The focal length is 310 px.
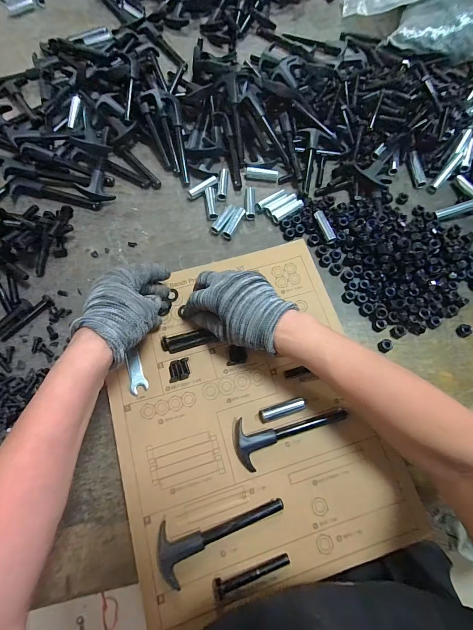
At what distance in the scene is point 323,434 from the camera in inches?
13.93

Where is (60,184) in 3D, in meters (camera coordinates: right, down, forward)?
(-0.272, -0.202, 0.472)

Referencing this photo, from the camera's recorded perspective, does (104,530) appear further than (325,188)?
No

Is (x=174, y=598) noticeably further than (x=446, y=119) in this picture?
No

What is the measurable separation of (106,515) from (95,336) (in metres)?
0.206

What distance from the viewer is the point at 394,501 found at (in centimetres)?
33.2

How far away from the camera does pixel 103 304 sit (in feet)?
0.948

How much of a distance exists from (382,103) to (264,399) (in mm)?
503

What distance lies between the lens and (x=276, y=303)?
0.326m

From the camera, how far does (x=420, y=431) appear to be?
0.869 ft

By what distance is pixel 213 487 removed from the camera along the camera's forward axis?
332mm

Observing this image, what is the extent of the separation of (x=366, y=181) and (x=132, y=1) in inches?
25.24

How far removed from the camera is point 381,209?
466 mm

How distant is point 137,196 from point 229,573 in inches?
19.70

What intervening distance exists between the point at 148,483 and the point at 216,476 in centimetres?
7.3

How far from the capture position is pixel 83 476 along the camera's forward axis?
0.346 metres

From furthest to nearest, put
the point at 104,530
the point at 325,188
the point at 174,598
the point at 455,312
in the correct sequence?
the point at 325,188
the point at 455,312
the point at 104,530
the point at 174,598

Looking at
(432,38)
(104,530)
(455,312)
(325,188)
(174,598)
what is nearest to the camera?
(174,598)

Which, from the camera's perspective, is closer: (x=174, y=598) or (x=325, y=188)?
(x=174, y=598)

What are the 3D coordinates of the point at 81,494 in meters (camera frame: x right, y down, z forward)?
(-0.172, 0.199, 0.338)

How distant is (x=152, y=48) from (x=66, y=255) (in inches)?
18.50

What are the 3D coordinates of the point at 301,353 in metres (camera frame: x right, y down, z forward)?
(0.064, 0.038, 0.301)

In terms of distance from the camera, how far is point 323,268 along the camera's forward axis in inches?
17.41
